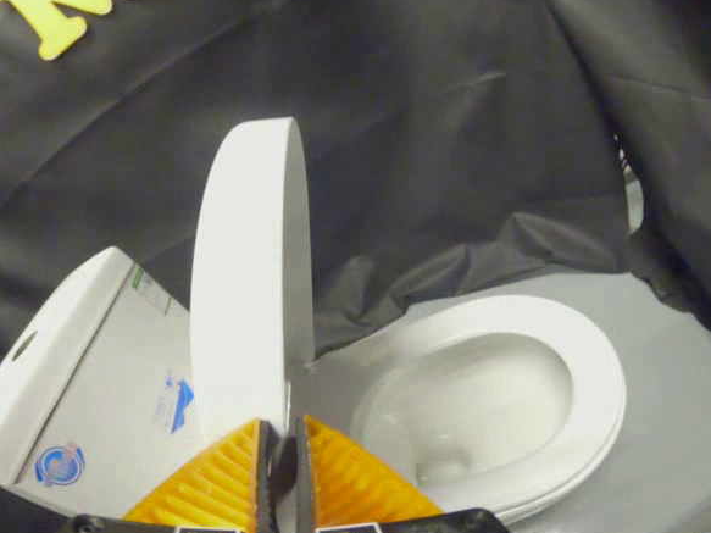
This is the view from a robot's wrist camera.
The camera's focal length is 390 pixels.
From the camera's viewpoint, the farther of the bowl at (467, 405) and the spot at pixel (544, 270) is the spot at pixel (544, 270).
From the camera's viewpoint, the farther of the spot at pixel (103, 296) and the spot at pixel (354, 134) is the spot at pixel (354, 134).
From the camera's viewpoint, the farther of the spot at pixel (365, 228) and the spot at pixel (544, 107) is the spot at pixel (365, 228).
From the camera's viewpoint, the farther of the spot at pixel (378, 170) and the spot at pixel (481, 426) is the spot at pixel (378, 170).
